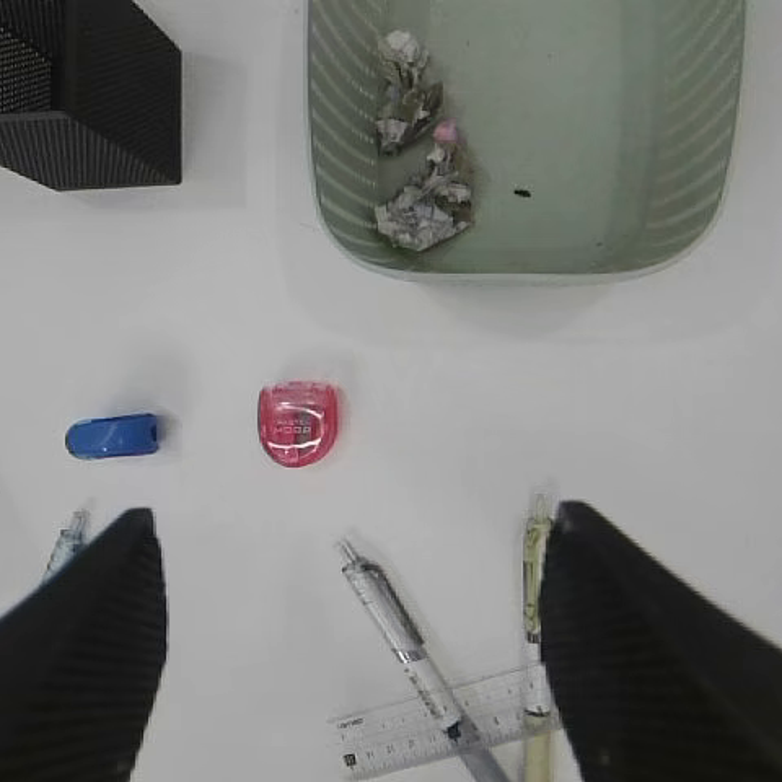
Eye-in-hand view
(1) How far away is the basket at x=689, y=163 from the hand's fingertips in inches? Number only.
Solution: 10.5
